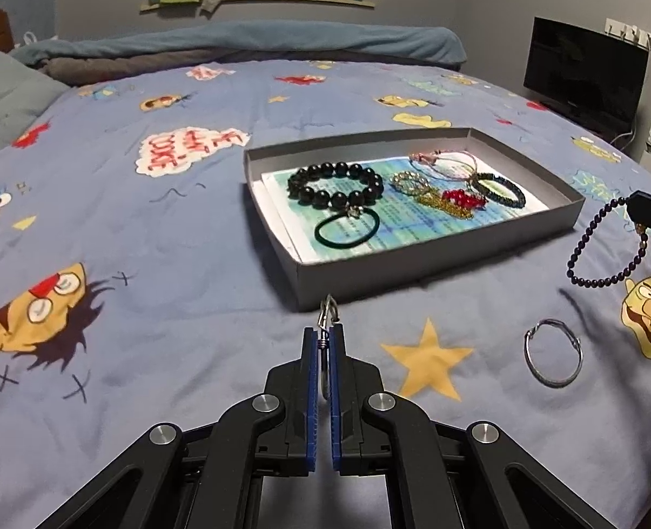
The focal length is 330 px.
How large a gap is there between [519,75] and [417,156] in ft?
6.070

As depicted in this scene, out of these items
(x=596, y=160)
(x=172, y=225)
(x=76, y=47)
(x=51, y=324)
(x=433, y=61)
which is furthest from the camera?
(x=433, y=61)

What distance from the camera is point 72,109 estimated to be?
544mm

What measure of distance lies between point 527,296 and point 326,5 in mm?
2435

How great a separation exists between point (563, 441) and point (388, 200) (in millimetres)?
241

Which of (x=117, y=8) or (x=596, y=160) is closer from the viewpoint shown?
(x=596, y=160)

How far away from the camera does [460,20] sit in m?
1.885

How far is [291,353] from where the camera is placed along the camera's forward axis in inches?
6.61

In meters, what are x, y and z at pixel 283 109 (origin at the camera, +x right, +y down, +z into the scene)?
(-0.070, -0.261, 0.515)

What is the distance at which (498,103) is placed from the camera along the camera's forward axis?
0.713m

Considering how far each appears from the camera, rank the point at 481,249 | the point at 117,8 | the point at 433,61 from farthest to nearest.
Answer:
the point at 117,8 > the point at 433,61 > the point at 481,249

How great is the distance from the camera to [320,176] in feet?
1.079

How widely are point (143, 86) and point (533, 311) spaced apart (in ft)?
3.063

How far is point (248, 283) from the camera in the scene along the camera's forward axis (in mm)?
211

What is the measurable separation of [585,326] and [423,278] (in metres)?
0.132

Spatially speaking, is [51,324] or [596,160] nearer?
[51,324]

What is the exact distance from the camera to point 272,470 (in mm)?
67

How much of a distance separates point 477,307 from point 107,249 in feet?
0.908

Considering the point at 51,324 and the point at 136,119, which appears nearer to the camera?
the point at 51,324

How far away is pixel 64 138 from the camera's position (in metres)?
0.410

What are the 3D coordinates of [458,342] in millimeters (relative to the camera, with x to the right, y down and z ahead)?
(77, 45, 178)

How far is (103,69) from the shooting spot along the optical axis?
0.790 m

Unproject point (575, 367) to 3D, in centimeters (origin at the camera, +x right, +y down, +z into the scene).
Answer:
(16.3, 6.8, 16.5)
